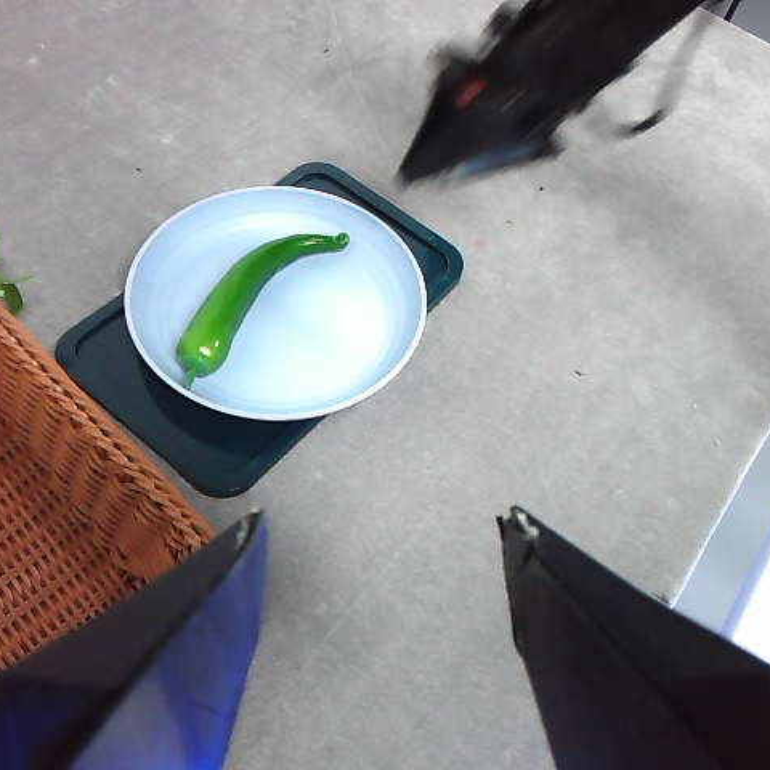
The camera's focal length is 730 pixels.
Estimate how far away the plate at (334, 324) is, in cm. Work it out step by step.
Real span: about 20.2 cm
Opposite edges: (124, 303), (425, 303)
Apparent span = 425 - 124 = 301 px
Depth = focal length * real span / apparent span = 730 * 20.2 / 301 = 49.0 cm
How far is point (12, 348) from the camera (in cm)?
40.4
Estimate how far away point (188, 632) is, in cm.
9.1
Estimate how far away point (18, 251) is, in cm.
52.0
